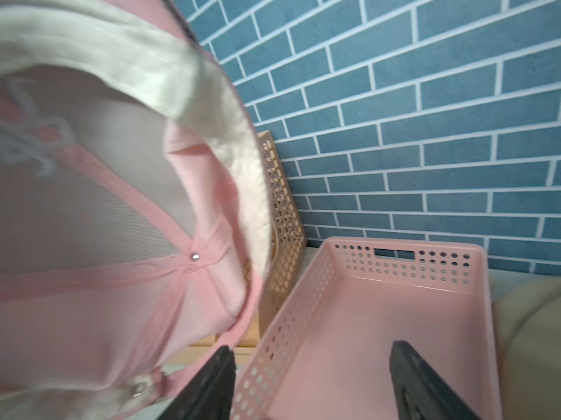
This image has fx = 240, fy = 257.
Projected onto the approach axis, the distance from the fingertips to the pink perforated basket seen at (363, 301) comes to 0.252 m.
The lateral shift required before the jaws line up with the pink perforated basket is 0.098 m to the right.
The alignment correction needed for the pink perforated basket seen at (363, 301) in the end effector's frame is 0.098 m to the right and 0.224 m down.
